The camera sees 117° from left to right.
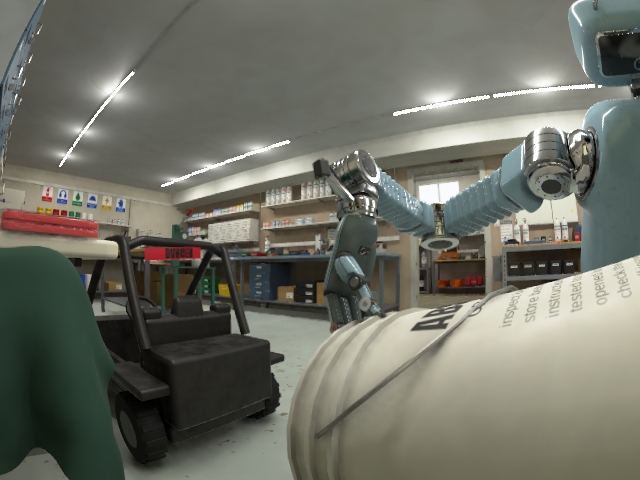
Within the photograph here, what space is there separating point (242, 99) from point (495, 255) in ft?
11.214

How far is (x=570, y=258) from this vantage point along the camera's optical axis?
299.7cm

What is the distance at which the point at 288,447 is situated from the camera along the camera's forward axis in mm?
290

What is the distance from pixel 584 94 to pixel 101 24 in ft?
14.786

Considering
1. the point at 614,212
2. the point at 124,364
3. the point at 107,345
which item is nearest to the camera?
the point at 614,212

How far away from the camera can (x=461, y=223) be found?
0.580 metres

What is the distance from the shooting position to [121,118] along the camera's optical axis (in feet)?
10.064

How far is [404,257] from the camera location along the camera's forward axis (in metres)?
4.260

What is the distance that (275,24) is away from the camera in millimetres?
1913

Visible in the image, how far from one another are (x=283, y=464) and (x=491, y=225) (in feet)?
12.156

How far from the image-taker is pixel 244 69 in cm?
247.2

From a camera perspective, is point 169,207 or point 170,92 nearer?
point 170,92

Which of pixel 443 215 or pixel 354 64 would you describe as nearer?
pixel 443 215

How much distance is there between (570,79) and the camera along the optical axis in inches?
82.38

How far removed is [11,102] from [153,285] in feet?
9.243

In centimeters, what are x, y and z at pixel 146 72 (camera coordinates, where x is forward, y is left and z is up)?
(229.7, 159.3, 153.8)

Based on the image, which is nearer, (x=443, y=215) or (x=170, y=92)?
(x=443, y=215)

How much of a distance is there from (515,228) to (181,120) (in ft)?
13.962

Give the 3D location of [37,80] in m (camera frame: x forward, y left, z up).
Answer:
(1.913, 2.785, 1.572)

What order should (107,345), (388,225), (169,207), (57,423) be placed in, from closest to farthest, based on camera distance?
1. (57,423)
2. (107,345)
3. (388,225)
4. (169,207)

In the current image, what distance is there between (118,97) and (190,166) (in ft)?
8.008

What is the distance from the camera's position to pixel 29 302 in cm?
21.7

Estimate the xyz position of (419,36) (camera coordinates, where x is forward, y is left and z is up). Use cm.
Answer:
(199.3, -76.9, 157.2)
